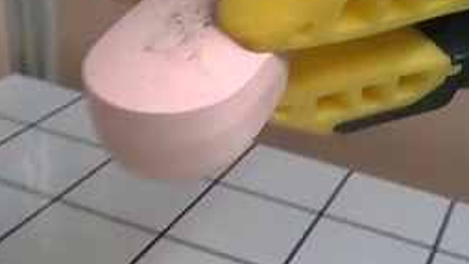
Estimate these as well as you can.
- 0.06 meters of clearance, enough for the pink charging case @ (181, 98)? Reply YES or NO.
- YES
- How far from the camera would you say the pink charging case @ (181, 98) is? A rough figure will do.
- Roughly 16 centimeters.
